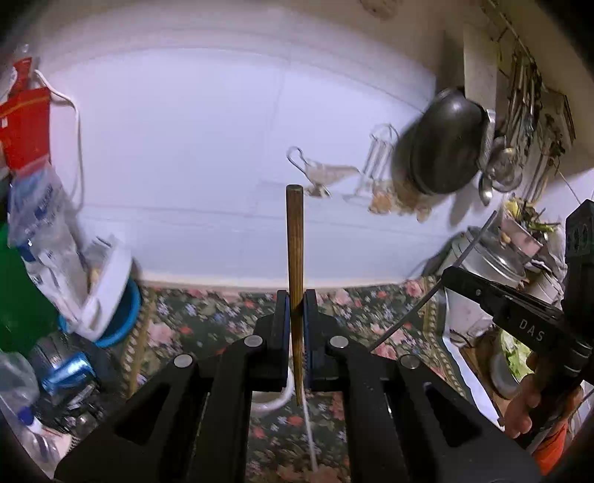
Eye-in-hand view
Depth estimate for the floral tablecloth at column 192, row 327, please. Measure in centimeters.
I'd say 38.9 cm.

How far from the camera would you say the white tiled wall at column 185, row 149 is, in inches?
The white tiled wall at column 185, row 149 sits about 11.6 in away.

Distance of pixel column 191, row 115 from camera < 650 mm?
Yes.

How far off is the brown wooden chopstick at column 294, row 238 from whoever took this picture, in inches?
Looks like 3.8 in.

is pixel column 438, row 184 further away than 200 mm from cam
Yes.

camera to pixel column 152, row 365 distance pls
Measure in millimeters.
294 mm from the camera.

